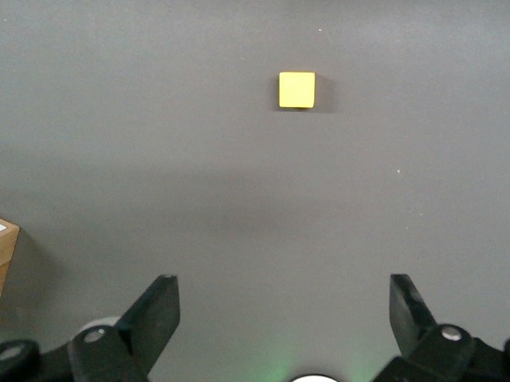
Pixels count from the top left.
the yellow block at x=296, y=84 est. width (inches): 2.0
the yellow block at x=296, y=84 camera distance (inches): 20.6
